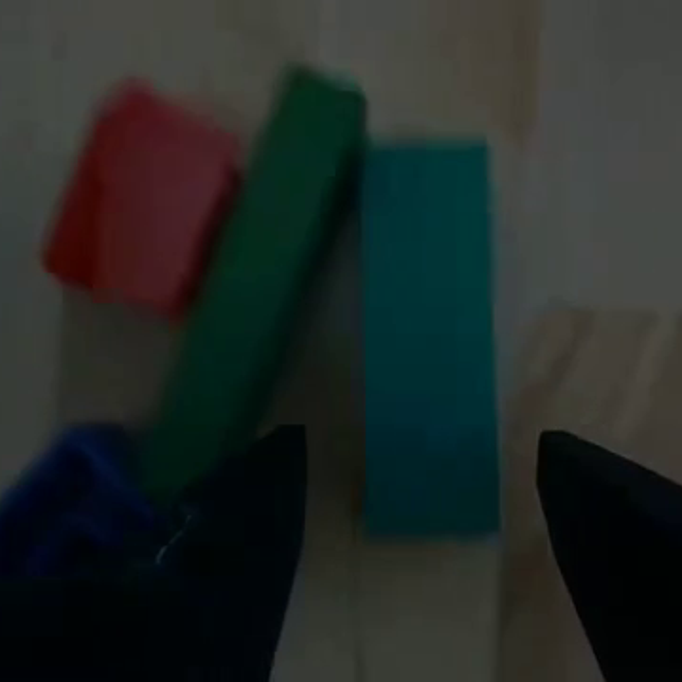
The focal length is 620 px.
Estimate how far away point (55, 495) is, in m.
0.108
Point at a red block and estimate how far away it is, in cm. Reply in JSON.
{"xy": [158, 173], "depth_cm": 9.3}
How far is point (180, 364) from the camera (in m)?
0.100
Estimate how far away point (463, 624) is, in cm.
12.1
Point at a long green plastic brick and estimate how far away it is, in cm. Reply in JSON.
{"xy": [309, 148], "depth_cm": 10.0}
